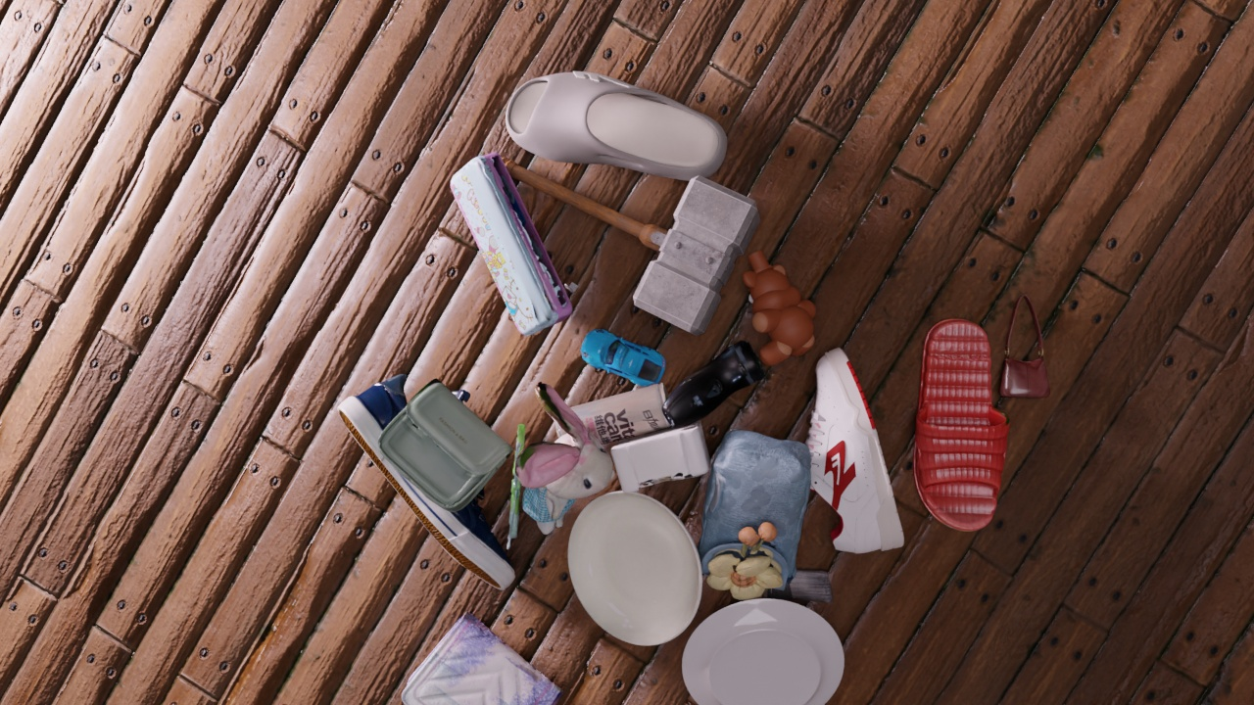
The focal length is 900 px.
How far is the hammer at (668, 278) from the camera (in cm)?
106.1
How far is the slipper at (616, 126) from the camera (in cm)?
104.3
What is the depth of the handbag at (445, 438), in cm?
100.0
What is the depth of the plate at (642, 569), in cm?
105.7
